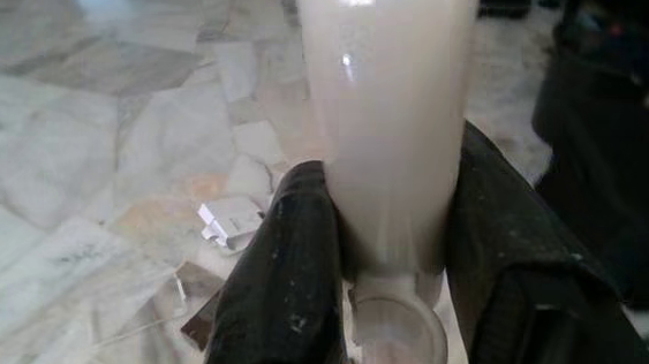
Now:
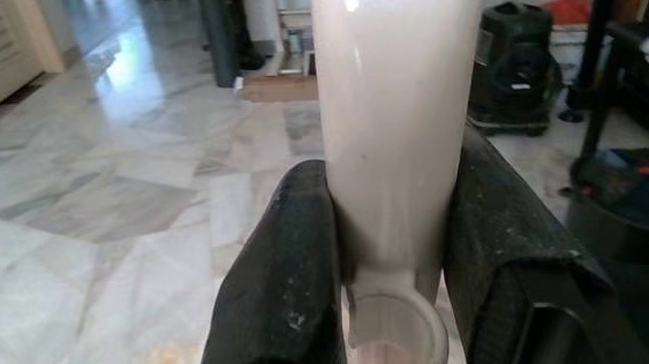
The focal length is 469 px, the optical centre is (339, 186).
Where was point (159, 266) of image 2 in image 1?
[179, 116]
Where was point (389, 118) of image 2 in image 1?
moved
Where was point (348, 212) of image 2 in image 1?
moved
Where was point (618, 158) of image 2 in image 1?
[593, 22]
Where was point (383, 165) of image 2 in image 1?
moved
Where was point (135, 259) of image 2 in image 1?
[155, 110]
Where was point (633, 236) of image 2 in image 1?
[601, 81]
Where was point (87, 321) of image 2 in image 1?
[121, 158]
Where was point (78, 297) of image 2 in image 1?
[108, 139]
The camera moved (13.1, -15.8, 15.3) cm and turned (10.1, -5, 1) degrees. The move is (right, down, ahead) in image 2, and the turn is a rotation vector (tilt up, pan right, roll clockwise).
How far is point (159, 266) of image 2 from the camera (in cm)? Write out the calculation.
In image 1: (179, 116)
Lens distortion: small
Corrected for the turn = (179, 116) rotated by (-10.1, 5, -1) degrees = (224, 202)
Parallax in x = 224 - 159 = 65 px
Pixels from centre = 224 - 339 = -115 px
Depth = (focal length * move right - pixels from centre * move ahead) / parallax = (469 * 13.1 - (-115) * 15.3) / 65 = (6143.9 - (-1759.5)) / 65 = 7903.4 / 65 = 121.6 cm
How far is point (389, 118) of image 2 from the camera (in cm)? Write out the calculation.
In image 1: it moved, so can't triangulate
Estimated depth: about 6.4 cm
